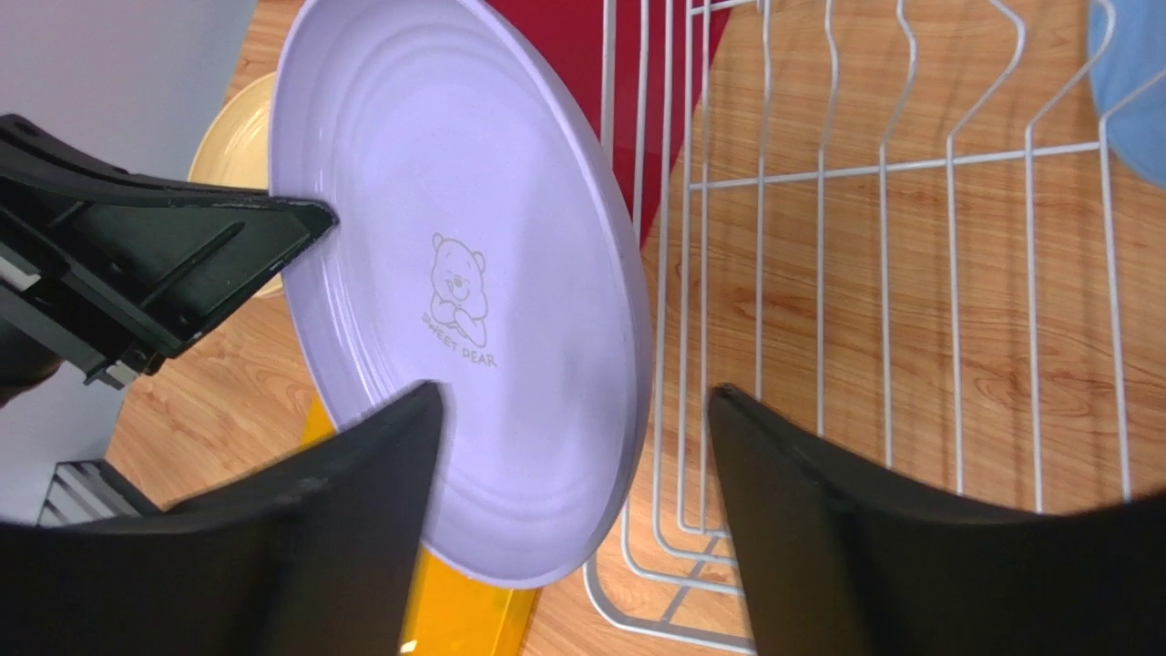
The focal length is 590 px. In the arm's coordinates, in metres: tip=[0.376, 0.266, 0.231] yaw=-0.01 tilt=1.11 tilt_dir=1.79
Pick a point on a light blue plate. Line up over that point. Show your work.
Light blue plate: pixel (1131, 62)
Where the gripper would land: (587, 395)
Gap right in the picture ≈ 0.191 m
Gap up in the picture ≈ 0.155 m
Picture right, in the arm's axes = (cos(yaw), sin(yaw)) = (cos(-0.01), sin(-0.01)) = (1.000, -0.010)
Picture up, in the arm's axes = (-sin(yaw), cos(yaw)) = (0.010, 1.000)
Move = gap right · picture right + gap up · picture up = 0.191 · (1.000, -0.010) + 0.155 · (0.010, 1.000) = (0.193, 0.153) m
Target = tip + move = (0.376, 0.266) + (0.193, 0.153) = (0.569, 0.419) m
Length of the move = √(0.193² + 0.153²) = 0.246 m
Lined up to begin with (within 0.02 m)? 0.246 ≥ 0.02, so no
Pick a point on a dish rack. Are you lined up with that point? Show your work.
Dish rack: pixel (905, 233)
Where the gripper would land: (587, 395)
Gap right in the picture ≈ 0.097 m
Gap up in the picture ≈ 0.094 m
Picture right, in the arm's axes = (cos(yaw), sin(yaw)) = (cos(-0.01), sin(-0.01)) = (1.000, -0.010)
Picture up, in the arm's axes = (-sin(yaw), cos(yaw)) = (0.010, 1.000)
Move = gap right · picture right + gap up · picture up = 0.097 · (1.000, -0.010) + 0.094 · (0.010, 1.000) = (0.098, 0.093) m
Target = tip + move = (0.376, 0.266) + (0.098, 0.093) = (0.474, 0.359) m
Length of the move = √(0.098² + 0.093²) = 0.135 m
Lined up (within 0.02 m)? 0.135 ≥ 0.02, so no
